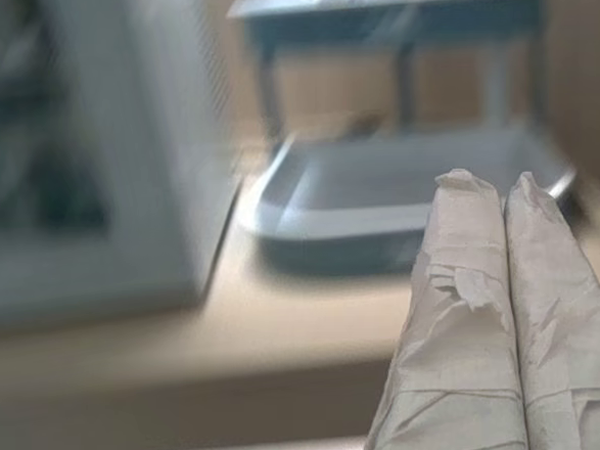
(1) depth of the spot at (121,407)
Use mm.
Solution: ~570 millimeters
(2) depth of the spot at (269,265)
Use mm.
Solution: ~700 millimeters
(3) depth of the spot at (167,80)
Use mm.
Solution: ~627 millimeters
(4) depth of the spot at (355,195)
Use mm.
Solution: ~906 millimeters
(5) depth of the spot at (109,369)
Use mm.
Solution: ~586 millimeters
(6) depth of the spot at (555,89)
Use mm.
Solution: ~1108 millimeters
